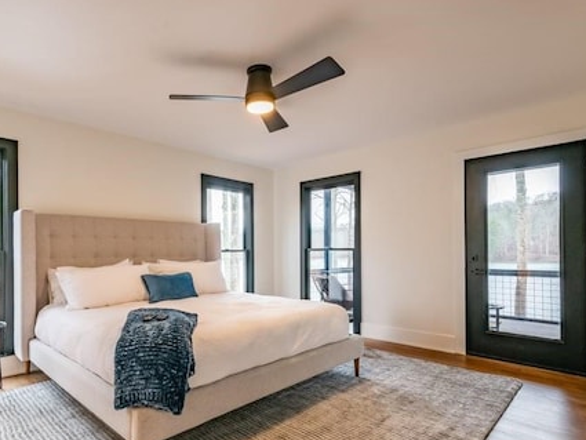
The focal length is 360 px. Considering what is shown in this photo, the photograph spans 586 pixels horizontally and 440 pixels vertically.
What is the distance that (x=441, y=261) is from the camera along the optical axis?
14.9 feet

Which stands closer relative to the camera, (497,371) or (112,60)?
(112,60)

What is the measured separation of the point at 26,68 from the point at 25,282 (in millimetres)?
1829

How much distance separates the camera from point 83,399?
2070mm

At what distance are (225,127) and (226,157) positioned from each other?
4.38 ft

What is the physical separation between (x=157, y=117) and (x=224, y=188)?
6.29 feet

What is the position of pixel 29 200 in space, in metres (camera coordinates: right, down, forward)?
(-2.65, -0.20, 3.23)

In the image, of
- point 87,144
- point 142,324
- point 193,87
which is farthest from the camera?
point 87,144

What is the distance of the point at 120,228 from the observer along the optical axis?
3876 millimetres

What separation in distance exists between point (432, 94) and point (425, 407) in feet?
8.82

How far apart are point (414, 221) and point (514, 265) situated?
3.68 feet

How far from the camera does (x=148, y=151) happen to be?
437 cm

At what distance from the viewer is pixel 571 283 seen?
383 centimetres

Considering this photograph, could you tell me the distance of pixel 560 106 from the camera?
3.97m

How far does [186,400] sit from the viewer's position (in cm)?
190

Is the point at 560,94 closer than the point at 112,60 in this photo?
No

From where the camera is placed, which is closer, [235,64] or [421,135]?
[235,64]

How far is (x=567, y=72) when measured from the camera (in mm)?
3365

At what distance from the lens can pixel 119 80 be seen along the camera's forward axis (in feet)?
9.29

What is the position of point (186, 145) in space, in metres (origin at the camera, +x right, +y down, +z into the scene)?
(-1.44, -0.98, 4.64)

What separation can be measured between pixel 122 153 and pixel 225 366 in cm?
306

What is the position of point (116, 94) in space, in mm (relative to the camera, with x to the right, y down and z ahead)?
(-1595, -1124, 3066)

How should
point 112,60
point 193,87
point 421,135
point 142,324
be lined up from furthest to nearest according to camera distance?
point 421,135
point 193,87
point 112,60
point 142,324
